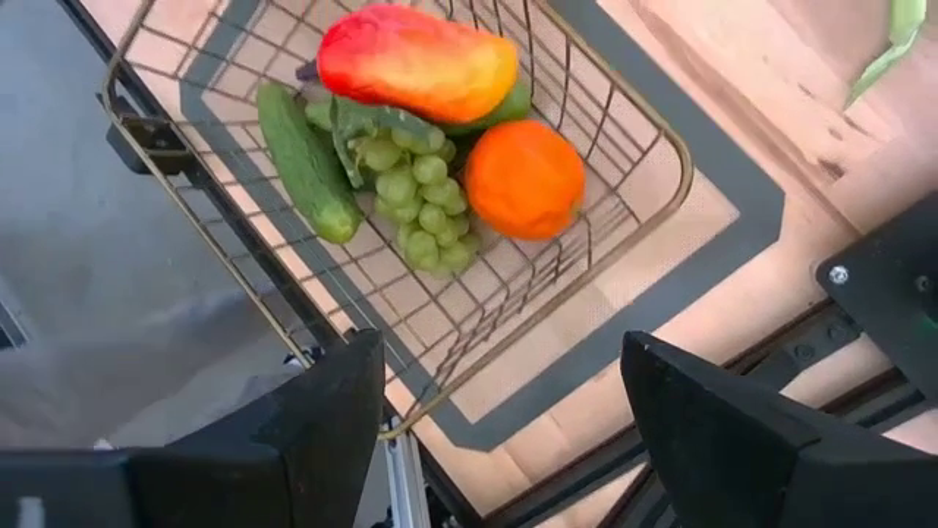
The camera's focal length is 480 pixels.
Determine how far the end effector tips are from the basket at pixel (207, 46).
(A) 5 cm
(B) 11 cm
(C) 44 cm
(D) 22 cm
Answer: (C) 44 cm
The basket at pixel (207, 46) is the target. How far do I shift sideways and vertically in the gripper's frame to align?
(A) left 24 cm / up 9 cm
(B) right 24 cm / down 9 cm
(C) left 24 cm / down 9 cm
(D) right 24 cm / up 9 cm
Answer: (A) left 24 cm / up 9 cm
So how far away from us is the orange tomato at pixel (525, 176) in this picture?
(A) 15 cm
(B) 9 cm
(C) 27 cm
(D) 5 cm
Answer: (C) 27 cm
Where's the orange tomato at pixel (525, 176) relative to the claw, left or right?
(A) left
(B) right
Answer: (B) right
